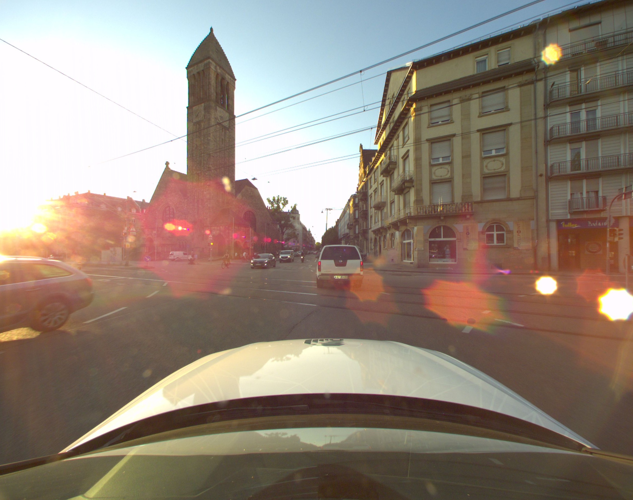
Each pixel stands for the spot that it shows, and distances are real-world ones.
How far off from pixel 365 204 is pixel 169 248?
4272cm

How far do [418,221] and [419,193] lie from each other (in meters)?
2.56

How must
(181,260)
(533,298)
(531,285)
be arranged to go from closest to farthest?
(533,298) → (531,285) → (181,260)

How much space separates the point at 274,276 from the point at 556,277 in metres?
17.3

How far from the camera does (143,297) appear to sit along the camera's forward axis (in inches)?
338

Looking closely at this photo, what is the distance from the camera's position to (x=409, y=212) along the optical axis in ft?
70.7

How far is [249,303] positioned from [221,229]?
43.6 metres

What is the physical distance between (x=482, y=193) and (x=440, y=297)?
1661cm

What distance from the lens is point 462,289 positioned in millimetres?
9525

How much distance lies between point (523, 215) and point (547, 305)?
52.1 feet

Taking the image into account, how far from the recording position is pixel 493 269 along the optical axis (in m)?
19.3

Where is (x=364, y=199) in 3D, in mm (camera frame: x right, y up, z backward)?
(9131, 9581, -45529)

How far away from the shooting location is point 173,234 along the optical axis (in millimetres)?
52913

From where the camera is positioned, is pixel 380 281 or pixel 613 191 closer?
pixel 380 281

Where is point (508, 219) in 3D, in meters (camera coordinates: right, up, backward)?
(15.30, 2.43, -18.76)

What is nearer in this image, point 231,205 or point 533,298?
point 533,298

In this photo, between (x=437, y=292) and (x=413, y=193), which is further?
(x=413, y=193)

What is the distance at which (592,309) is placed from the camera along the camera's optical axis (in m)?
5.99

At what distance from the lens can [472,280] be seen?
41.8 ft

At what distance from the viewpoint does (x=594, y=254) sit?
64.0 ft

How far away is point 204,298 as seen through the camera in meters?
8.20

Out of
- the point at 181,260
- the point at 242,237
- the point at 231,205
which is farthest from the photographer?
the point at 231,205

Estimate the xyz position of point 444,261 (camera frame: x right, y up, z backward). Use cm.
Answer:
(1141, -98, -2106)
